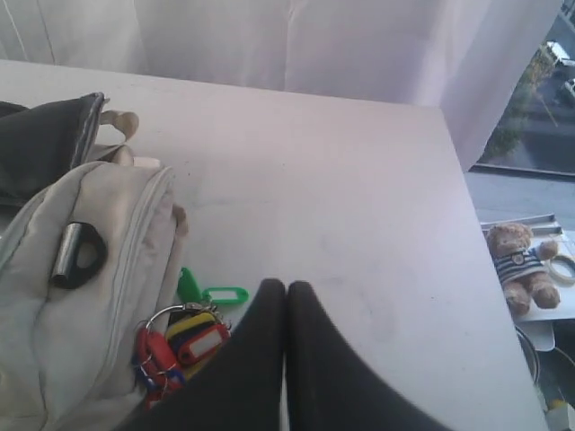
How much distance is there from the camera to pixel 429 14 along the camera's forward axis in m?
0.697

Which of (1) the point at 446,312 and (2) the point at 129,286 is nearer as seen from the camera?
(2) the point at 129,286

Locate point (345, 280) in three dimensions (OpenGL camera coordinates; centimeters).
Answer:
(6.5, -9.1, -48.3)

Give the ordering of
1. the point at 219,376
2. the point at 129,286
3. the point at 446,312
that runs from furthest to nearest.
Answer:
the point at 446,312
the point at 129,286
the point at 219,376

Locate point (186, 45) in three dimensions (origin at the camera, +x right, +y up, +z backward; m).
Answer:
(-0.167, 0.254, -0.747)

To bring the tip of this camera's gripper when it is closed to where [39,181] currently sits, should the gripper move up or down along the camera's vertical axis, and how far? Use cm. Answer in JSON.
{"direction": "up", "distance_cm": 4.5}

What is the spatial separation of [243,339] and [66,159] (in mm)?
373

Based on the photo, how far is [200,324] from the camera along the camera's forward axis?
1.353ft

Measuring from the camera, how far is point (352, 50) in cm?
74.4

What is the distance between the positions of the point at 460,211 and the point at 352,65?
33.2cm

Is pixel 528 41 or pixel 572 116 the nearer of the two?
pixel 528 41

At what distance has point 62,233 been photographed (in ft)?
1.016

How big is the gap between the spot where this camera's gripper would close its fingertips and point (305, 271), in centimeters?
37.0

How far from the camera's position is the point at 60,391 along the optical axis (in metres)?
0.254

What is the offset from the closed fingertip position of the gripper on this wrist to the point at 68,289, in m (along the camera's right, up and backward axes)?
(-0.143, -0.029, -0.175)

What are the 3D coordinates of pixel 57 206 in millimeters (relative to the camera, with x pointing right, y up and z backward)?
(-162, -7, -317)

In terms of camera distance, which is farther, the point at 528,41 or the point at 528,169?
the point at 528,169

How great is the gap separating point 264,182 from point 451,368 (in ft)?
0.981

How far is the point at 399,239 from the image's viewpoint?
53.0 centimetres

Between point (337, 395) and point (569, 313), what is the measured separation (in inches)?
56.28

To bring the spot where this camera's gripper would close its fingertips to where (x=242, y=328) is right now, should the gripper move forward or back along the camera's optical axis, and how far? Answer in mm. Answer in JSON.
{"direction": "back", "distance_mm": 30}

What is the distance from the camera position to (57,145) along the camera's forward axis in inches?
15.95

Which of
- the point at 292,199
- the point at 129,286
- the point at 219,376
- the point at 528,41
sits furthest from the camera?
the point at 528,41

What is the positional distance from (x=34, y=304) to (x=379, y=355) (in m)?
0.302

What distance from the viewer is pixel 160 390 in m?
0.365

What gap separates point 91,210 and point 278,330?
0.910 feet

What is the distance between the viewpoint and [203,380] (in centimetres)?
7.1
